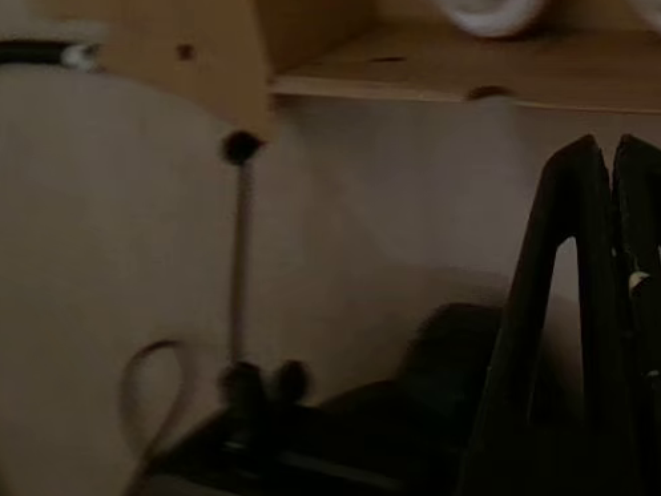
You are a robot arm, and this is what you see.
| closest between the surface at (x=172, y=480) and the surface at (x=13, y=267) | The surface at (x=172, y=480). |
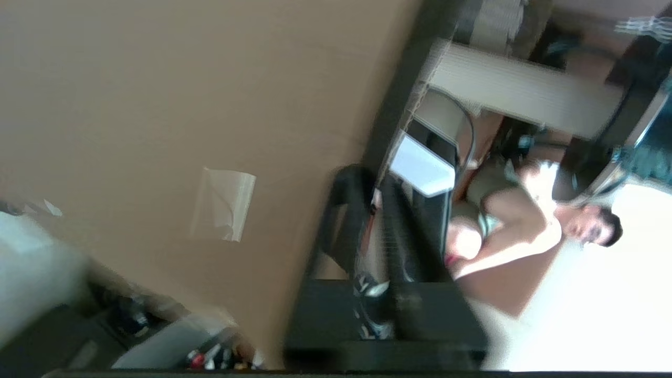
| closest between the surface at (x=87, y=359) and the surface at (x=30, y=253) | The surface at (x=87, y=359). |
